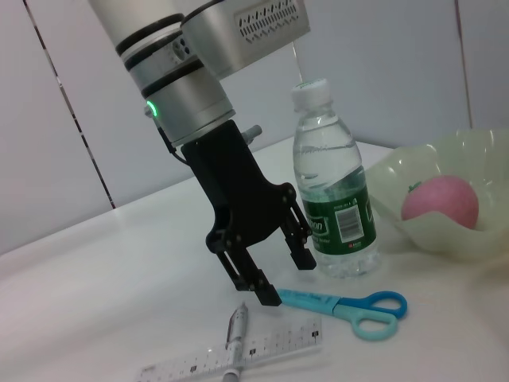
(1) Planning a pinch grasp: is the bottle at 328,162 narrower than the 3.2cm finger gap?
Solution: Nope
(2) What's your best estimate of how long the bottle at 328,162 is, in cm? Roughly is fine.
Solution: 18cm
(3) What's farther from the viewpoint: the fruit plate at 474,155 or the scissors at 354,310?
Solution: The fruit plate
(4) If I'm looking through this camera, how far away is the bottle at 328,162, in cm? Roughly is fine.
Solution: 39cm
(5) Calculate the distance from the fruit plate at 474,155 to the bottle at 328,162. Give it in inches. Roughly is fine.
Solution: 9in
